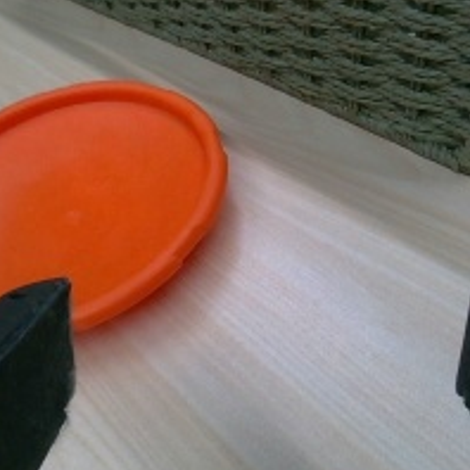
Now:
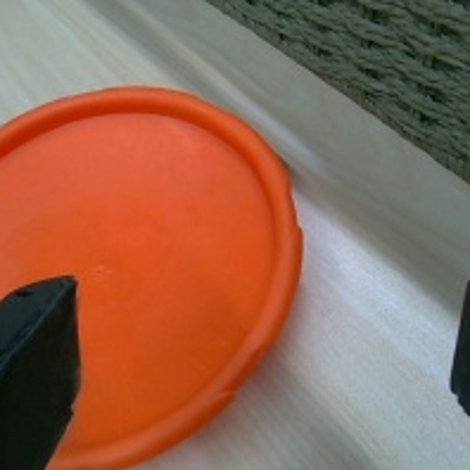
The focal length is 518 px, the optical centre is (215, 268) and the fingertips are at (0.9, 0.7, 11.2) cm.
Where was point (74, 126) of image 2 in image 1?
[40, 118]
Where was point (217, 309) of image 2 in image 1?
[166, 219]
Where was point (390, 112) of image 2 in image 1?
[291, 82]
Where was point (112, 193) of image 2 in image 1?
[77, 161]
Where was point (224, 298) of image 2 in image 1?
[171, 212]
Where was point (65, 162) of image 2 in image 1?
[34, 143]
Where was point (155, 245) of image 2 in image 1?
[115, 190]
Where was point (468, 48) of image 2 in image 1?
[328, 12]
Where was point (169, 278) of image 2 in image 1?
[127, 209]
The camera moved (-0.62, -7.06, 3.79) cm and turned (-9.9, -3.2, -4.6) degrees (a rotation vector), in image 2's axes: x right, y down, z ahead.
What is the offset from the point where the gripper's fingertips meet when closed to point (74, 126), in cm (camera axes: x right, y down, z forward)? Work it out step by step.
Match in image 1: (40, 118)
Lens distortion: small
With the camera's turn undone = (40, 118) rotated by (9.9, 3.2, 4.6) degrees = (77, 5)
Parallax in y = 5 - 126 = -121 px
Pixels from centre = 5 - 268 = -263 px
Depth = (focal length * move down - pixels from centre * move ahead) / parallax = (518 * (-7.06) - (-263) * 3.79) / (-121) = (-3657.08 - (-996.77)) / (-121) = -2660.31 / (-121) = 22.0 cm
Right of the camera = (x - centre x) * depth / focal length = (74 - 215) * 22.0 / 518 = -6.0 cm
Down from the camera = (y - centre y) * depth / focal length = (126 - 268) * 22.0 / 518 = -6.0 cm
Offset = (right, down, depth) - fingertips = (-6.0, -6.0, 22.0) - (0.9, 0.7, 11.2) = (-6.9, -6.7, 10.8) cm
Between the fingers? no
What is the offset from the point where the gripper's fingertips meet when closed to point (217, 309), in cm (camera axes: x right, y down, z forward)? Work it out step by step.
Match in image 1: (166, 219)
Lens distortion: small
With the camera's turn undone = (166, 219) rotated by (9.9, 3.2, 4.6) degrees = (202, 124)
Parallax in y = 124 - 309 = -185 px
Pixels from centre = 124 - 268 = -144 px
Depth = (focal length * move down - pixels from centre * move ahead) / parallax = (518 * (-7.06) - (-144) * 3.79) / (-185) = (-3657.08 - (-545.76)) / (-185) = -3111.32 / (-185) = 16.8 cm
Right of the camera = (x - centre x) * depth / focal length = (217 - 215) * 16.8 / 518 = 0.1 cm
Down from the camera = (y - centre y) * depth / focal length = (309 - 268) * 16.8 / 518 = 1.3 cm
Offset = (right, down, depth) - fingertips = (0.1, 1.3, 16.8) - (0.9, 0.7, 11.2) = (-0.8, 0.6, 5.6) cm
Between the fingers? no
